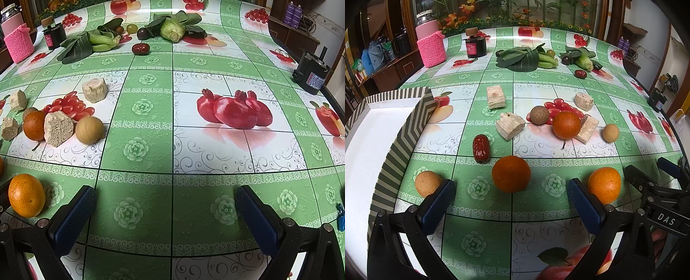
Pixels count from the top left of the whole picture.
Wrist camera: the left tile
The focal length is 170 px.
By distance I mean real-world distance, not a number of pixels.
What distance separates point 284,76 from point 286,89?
0.168 feet

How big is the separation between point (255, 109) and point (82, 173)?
18.2cm

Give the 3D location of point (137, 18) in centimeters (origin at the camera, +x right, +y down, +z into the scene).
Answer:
(-9.2, -32.9, 35.5)

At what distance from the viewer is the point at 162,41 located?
0.879 ft

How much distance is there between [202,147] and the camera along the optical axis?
0.447ft

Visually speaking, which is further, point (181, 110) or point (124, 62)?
point (124, 62)

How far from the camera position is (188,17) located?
27.1 centimetres

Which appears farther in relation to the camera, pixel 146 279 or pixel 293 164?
pixel 293 164

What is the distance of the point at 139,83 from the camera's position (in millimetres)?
184

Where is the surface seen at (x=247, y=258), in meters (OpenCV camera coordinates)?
(0.052, 0.080, 0.083)

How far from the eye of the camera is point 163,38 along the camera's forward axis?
0.282 m

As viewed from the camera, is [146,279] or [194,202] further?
[194,202]

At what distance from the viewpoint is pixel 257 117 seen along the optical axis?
0.160 m

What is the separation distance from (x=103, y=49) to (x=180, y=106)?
19.0cm

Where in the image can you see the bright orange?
(26, 196)

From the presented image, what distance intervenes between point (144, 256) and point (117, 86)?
173 millimetres

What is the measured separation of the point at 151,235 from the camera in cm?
9.5

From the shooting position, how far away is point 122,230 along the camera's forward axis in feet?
0.312
